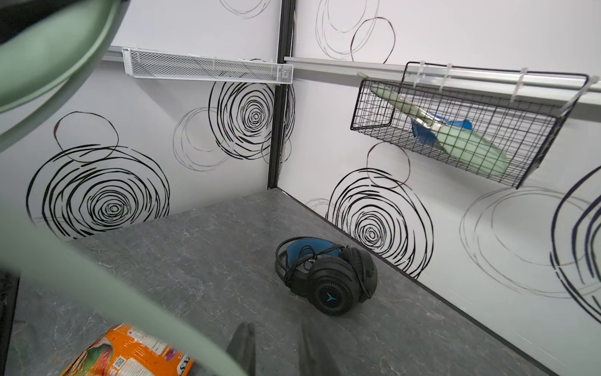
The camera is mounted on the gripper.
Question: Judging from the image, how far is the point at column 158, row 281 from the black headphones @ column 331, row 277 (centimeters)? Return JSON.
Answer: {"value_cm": 34.8}

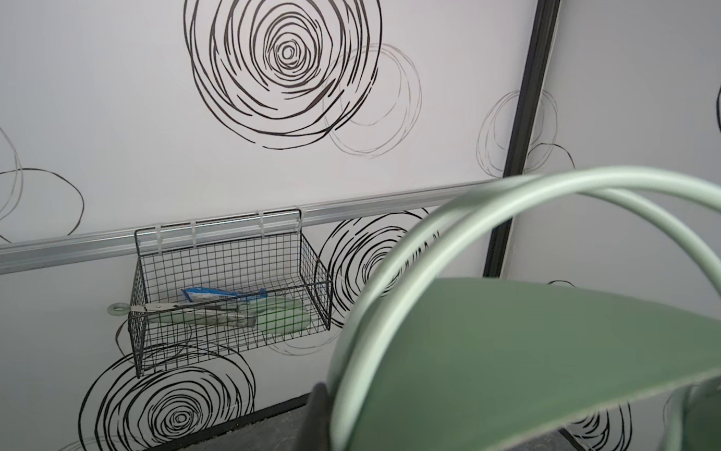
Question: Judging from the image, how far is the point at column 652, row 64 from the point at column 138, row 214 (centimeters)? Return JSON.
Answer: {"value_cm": 86.7}

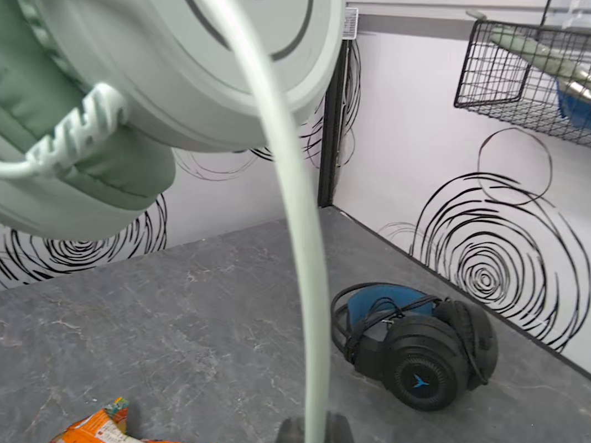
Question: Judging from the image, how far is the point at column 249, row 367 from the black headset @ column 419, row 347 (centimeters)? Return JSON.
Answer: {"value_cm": 21.7}

